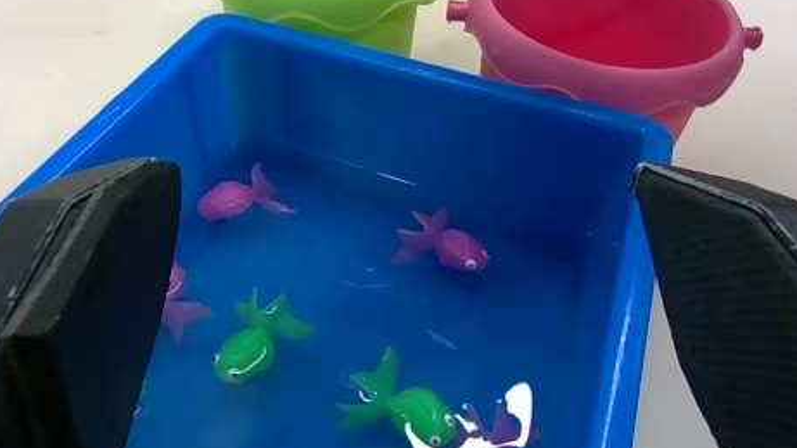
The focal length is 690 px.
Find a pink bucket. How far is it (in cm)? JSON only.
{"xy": [605, 25], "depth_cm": 35.4}
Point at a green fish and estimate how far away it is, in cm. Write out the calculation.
Location: (248, 353)
Edge pixels: (214, 369), (288, 306)
Size in pixels = √((288 - 214)² + (369 - 306)²) = 97 px
True size ≈ 3.7 cm
Distance = focal length · true size / size in pixels = 690 · 3.7 / 97 = 26.3 cm
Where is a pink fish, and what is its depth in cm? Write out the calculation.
Location: (459, 249)
Edge pixels: (397, 233), (480, 242)
Size in pixels = √((480 - 397)² + (242 - 233)²) = 83 px
True size ≈ 3.6 cm
Distance = focal length · true size / size in pixels = 690 · 3.6 / 83 = 29.9 cm
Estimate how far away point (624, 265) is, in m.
0.21
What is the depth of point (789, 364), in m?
0.07
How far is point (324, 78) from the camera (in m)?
0.30
